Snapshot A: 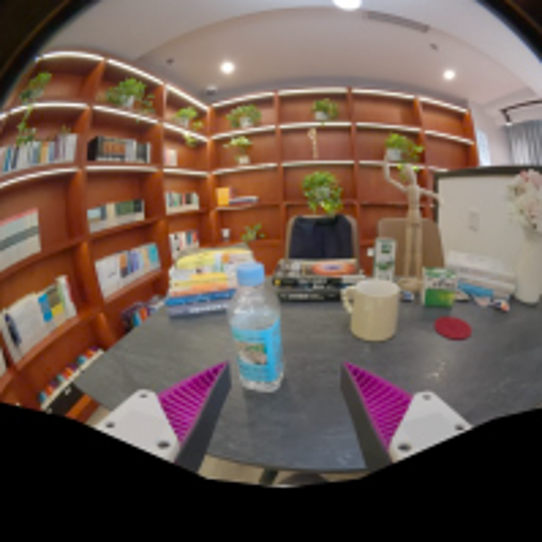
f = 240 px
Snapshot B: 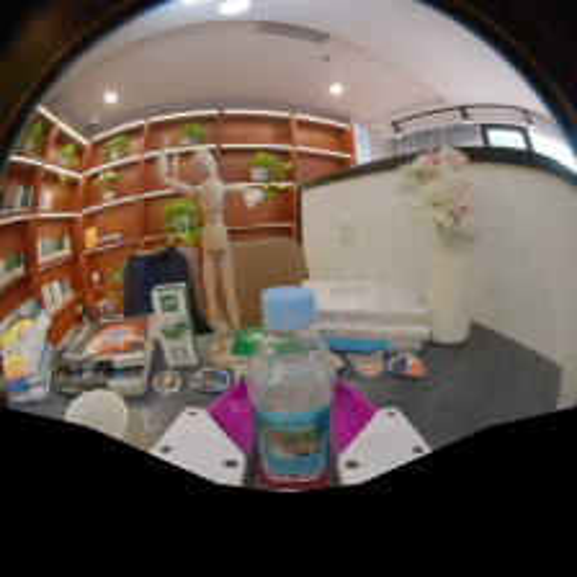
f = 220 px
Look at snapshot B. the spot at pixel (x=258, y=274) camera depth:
36.9 inches
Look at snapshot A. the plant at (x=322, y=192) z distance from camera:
89.4 inches
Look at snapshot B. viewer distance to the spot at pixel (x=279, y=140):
84.9 inches
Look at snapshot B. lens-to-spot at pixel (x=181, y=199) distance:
78.5 inches
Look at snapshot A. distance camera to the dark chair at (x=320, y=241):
46.0 inches
